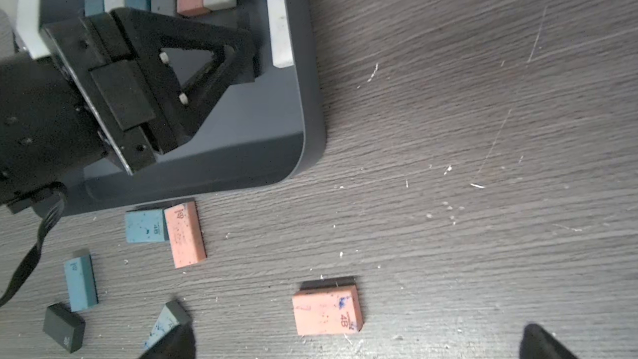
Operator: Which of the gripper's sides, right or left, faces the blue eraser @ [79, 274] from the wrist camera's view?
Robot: left
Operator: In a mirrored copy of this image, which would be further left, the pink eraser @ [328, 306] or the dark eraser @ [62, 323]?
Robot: the pink eraser
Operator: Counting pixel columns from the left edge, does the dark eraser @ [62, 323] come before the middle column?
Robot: yes
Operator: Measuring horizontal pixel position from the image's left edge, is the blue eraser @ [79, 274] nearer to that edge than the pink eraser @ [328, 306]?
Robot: yes
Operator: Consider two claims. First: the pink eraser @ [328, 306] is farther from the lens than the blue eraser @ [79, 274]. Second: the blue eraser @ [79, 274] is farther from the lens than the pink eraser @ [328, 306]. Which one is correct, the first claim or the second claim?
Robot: the second claim
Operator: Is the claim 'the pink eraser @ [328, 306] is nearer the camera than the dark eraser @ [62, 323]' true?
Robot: yes
